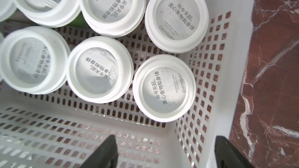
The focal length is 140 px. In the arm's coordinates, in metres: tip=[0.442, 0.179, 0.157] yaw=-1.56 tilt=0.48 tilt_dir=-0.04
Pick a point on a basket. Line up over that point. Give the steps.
Basket: pixel (237, 29)
Going straight down, the gripper lands at: (164, 114)
Error right in the image ≈ 0.068 m
Error up in the image ≈ 0.082 m
Image right, in the arm's axes = (cos(yaw), sin(yaw)) = (cos(-1.56), sin(-1.56)) = (0.011, -1.000)
Image up, in the arm's axes = (-sin(yaw), cos(yaw)) = (1.000, 0.011)
Move = error right × image right + error up × image up = 0.068 × (0.011, -1.000) + 0.082 × (1.000, 0.011) = (0.083, -0.067) m
New position = tip + move = (0.442, 0.179) + (0.083, -0.067) = (0.525, 0.112) m
Length of the move = √(0.083² + (-0.067)²) = 0.107 m
Lined up already (within 0.02 m)? 0.107 ≥ 0.02, so no
